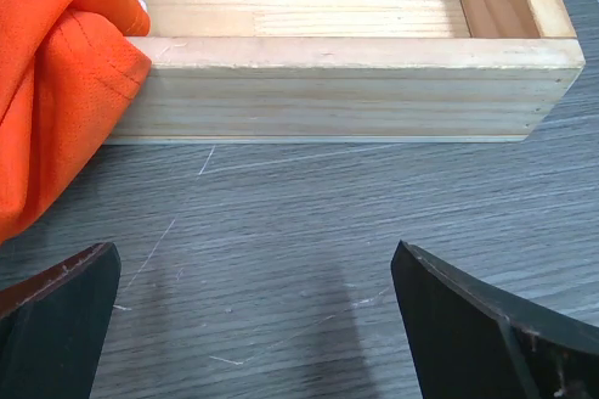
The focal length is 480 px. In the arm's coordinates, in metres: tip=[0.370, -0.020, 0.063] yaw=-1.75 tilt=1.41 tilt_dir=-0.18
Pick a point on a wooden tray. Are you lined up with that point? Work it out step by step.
Wooden tray: at (355, 58)
Spot straight below the gripper: (253, 304)
Offset right in the image: about 0.038 m
Offset up in the image: about 0.080 m
Image right, in the arm's axes = (cos(yaw), sin(yaw)) = (cos(-1.75), sin(-1.75)) = (-0.178, -0.984)
Image up, in the arm's axes = (-sin(yaw), cos(yaw)) = (0.984, -0.178)
Move = offset right * image right + offset up * image up = 0.038 * (-0.178, -0.984) + 0.080 * (0.984, -0.178) = (0.072, -0.052) m
Goal = tip + move = (0.370, -0.020) + (0.072, -0.052) = (0.442, -0.072) m
Length of the move = sqrt(0.072^2 + (-0.052)^2) = 0.089 m
Lined up (within 0.02 m)? 0.089 >= 0.02, so no
